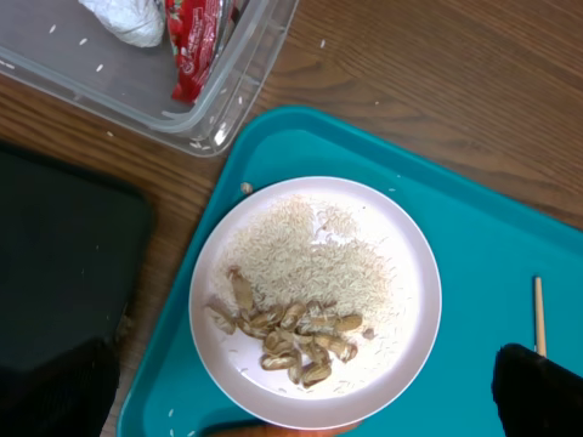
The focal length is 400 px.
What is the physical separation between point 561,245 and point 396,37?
0.221 metres

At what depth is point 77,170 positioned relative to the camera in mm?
293

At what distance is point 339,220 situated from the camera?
0.990 feet

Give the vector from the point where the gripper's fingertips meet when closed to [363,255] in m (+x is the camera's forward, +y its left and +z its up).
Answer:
(0.207, -0.053, 0.006)

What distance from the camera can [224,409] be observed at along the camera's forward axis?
0.302 m

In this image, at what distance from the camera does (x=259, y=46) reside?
300mm

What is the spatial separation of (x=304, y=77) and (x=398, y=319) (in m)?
0.204

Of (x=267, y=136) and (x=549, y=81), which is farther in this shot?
(x=549, y=81)

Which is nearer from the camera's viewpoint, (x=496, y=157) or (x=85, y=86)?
(x=85, y=86)

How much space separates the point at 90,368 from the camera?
0.085 metres

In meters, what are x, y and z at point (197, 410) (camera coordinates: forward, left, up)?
(0.301, 0.071, -0.146)

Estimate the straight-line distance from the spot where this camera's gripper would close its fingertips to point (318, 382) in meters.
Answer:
0.226

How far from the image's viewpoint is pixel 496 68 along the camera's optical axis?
1.049 feet

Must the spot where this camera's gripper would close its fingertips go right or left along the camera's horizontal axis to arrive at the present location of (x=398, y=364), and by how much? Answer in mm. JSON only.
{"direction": "right", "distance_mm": 80}

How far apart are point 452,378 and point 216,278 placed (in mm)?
207

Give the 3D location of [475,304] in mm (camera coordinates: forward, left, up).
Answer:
(317, -151, -70)

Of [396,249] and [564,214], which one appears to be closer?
[396,249]

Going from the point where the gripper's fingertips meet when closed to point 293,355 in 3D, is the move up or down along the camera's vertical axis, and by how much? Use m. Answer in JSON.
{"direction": "down", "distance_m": 0.068}

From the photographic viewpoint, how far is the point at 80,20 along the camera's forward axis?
0.290 metres

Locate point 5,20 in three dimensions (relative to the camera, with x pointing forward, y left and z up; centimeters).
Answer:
(28.8, 20.4, 14.2)

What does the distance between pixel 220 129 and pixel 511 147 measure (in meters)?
0.239

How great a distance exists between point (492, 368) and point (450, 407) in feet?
0.157

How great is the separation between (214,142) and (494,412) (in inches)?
12.44

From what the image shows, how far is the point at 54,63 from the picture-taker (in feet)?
0.951

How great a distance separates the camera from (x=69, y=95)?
29.2 centimetres
